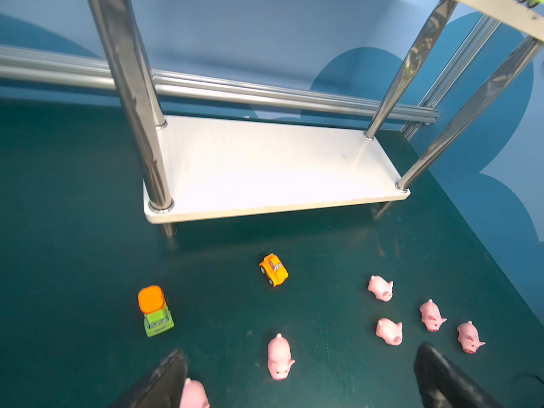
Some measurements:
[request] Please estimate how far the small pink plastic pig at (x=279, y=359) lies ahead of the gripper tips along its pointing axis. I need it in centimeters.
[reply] Approx. 13.0cm
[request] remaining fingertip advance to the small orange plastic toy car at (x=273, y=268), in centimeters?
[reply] Approx. 22.5cm
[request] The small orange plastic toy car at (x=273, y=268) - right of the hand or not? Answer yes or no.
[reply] No
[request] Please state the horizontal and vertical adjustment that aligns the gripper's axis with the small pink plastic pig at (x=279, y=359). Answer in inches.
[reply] Left by 0.9in; down by 7.4in
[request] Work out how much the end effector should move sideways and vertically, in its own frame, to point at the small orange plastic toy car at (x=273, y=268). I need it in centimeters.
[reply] Left by 3.7cm; down by 12.6cm
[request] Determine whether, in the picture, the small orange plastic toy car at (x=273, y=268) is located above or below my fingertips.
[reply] Above
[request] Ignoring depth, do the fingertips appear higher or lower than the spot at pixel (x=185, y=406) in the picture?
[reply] Higher
